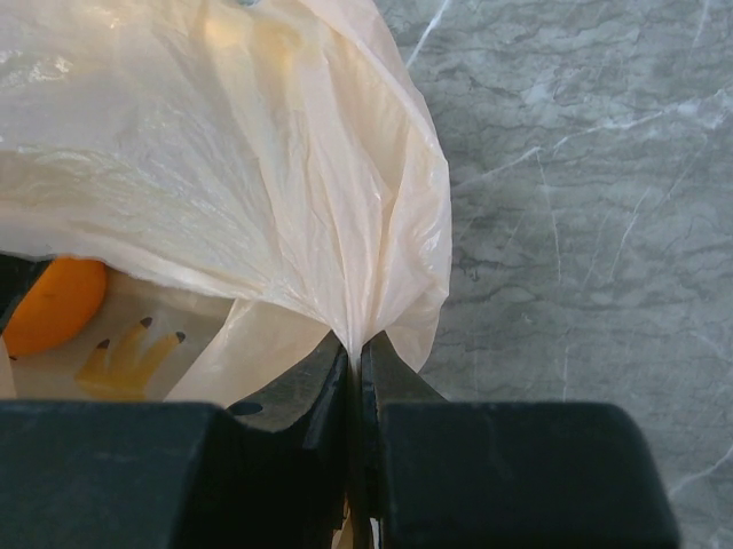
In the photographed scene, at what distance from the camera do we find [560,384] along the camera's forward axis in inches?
8.52

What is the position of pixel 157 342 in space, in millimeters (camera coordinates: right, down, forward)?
(-124, 40, 254)

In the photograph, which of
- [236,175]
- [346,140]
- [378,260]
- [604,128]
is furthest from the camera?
[604,128]

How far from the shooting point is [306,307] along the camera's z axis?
0.171 m

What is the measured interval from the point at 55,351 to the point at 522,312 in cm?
25.4

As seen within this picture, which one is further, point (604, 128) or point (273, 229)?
point (604, 128)

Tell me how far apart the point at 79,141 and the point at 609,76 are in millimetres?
260

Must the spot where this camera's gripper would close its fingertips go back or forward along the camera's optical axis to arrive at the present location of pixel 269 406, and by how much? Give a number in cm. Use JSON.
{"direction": "back", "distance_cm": 7.3}

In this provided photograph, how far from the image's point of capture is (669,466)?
205mm

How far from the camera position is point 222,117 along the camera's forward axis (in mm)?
209

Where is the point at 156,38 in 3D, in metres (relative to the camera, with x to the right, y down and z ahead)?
(-0.108, -0.115, 0.218)

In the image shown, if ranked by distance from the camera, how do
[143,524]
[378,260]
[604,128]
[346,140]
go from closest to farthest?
[143,524], [378,260], [346,140], [604,128]

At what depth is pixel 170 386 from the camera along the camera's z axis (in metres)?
0.246

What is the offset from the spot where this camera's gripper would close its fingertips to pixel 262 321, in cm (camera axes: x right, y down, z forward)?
(-4.4, 0.3, 4.6)

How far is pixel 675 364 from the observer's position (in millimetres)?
208

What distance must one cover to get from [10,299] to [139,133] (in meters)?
0.090

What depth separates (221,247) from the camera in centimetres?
19.5

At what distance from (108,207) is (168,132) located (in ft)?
0.145

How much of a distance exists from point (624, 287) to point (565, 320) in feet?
0.105

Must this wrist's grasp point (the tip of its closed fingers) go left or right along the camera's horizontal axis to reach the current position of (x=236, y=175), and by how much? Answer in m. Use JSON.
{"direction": "left", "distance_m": 0.057}

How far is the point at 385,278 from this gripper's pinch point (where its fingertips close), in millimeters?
19

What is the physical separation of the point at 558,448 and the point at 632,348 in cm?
21.2

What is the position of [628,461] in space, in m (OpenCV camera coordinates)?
(0.018, 0.013, 0.032)

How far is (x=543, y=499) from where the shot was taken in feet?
0.097

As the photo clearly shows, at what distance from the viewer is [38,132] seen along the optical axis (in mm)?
207

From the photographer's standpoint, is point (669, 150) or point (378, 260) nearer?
point (378, 260)
